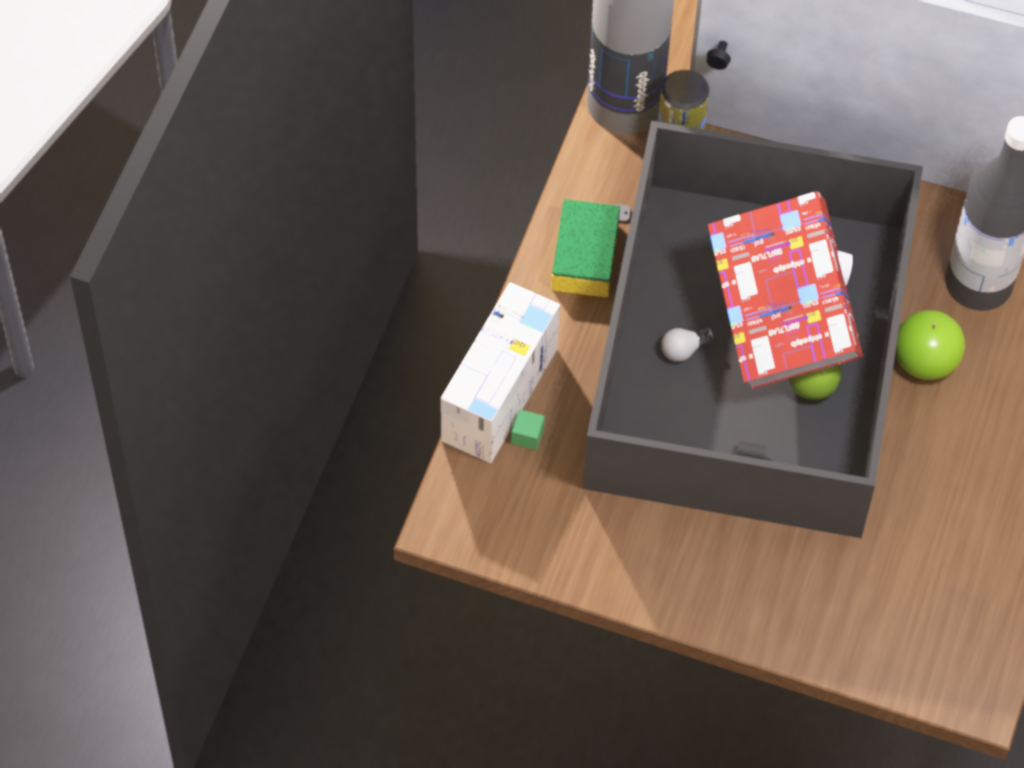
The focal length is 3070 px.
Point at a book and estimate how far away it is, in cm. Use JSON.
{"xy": [785, 290], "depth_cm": 325.0}
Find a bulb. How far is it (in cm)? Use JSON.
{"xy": [684, 343], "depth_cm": 332.4}
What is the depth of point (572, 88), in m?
4.584
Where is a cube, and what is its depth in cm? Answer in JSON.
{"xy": [528, 429], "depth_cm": 327.7}
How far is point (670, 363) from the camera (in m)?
3.350
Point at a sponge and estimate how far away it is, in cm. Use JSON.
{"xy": [585, 248], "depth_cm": 337.9}
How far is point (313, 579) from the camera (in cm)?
417.9
